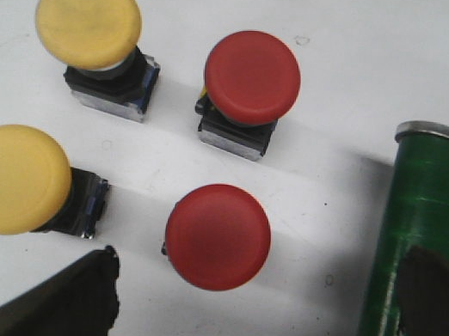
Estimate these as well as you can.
To make space for a caption beside the red button at <253, 70>, away from the yellow button at <29, 178>, should the image be padded on the left or right edge?
(1) left (2) right
(2)
If the red button at <253, 70> got shoved toward the yellow button at <29, 178>, would it move to the right from the camera's view?
(1) yes (2) no
(2)
